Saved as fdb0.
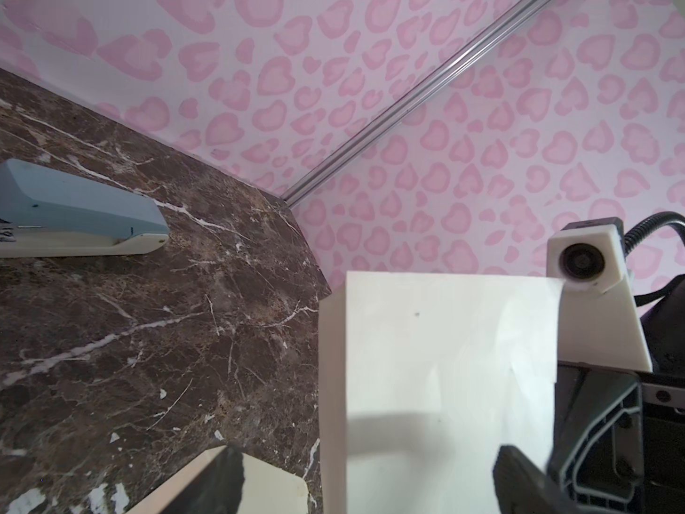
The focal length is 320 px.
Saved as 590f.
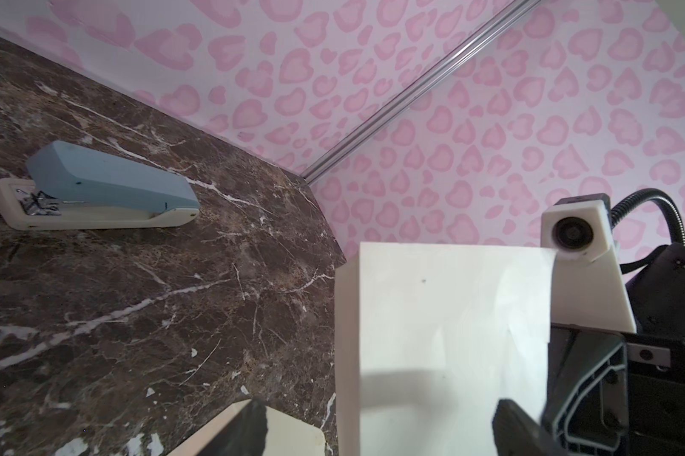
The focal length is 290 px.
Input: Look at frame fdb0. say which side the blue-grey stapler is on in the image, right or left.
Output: left
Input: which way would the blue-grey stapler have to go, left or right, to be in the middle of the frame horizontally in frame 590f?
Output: right
